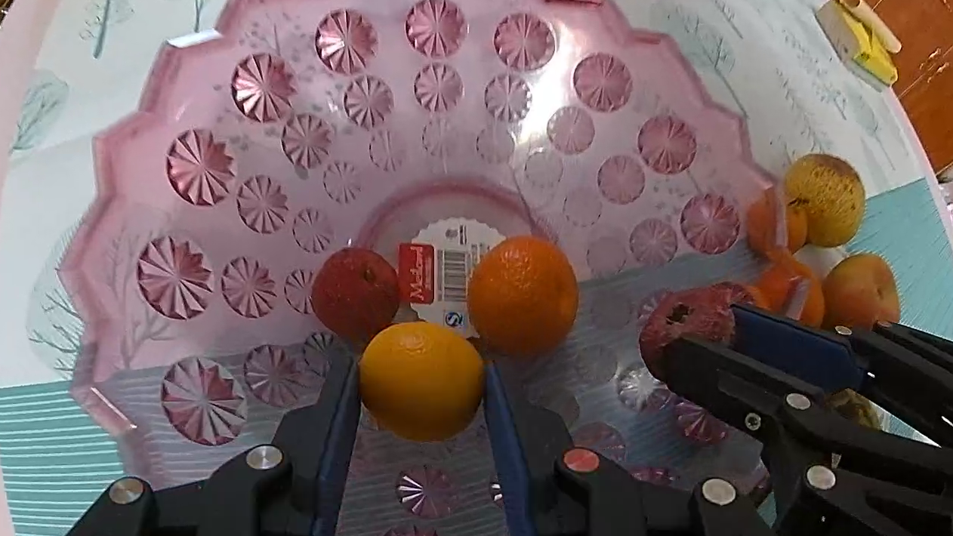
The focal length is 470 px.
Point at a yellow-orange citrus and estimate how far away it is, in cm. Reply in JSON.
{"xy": [423, 380], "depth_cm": 11.3}
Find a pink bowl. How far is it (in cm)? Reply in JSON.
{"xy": [130, 166], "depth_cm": 13.6}
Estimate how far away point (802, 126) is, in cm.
29.8
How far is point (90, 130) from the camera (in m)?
0.205
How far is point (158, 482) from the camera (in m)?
0.102
